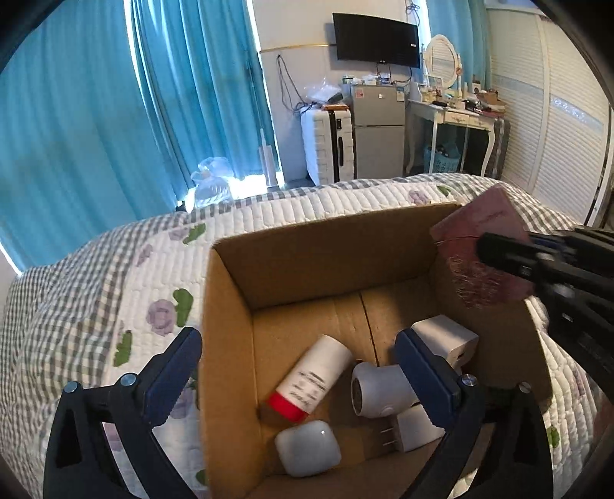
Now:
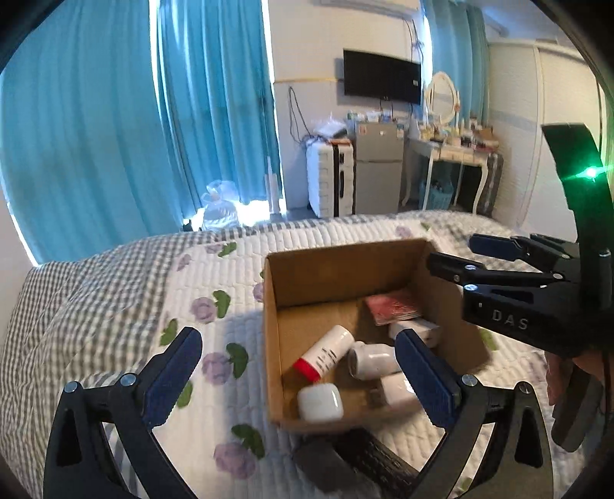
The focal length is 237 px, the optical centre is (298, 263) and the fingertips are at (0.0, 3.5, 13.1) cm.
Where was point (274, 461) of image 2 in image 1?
out of view
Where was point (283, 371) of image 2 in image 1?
[260, 401]
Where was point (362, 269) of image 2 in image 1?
[365, 252]
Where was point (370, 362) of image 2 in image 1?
[381, 391]
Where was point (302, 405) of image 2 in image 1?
[282, 452]
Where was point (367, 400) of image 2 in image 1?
[376, 442]
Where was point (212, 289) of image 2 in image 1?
[173, 288]
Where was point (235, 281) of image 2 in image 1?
[200, 274]
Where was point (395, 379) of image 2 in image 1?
[415, 414]
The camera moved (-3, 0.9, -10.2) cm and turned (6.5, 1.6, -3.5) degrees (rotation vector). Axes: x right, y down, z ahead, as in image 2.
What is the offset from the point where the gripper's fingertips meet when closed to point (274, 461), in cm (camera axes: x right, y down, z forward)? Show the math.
In image 1: out of view, so can't triangulate
Depth by eye ≈ 19.2 cm
Right of the camera ≈ -2.6 cm
Down from the camera ≈ 21.9 cm
Offset = (right, down, depth) - fingertips = (-2.6, 21.9, 19.2) - (0.0, 3.5, 13.1) = (-2.6, 18.4, 6.1) cm
Between the fingers? no
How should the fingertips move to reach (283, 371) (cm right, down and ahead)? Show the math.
In image 1: (260, 401)
Lens distortion: too large to triangulate
Depth by eye ≈ 27.3 cm
Right of the camera ≈ -1.8 cm
Down from the camera ≈ 13.6 cm
Offset = (right, down, depth) - fingertips = (-1.8, 13.6, 27.3) - (0.0, 3.5, 13.1) = (-1.8, 10.1, 14.2) cm
Between the fingers? no
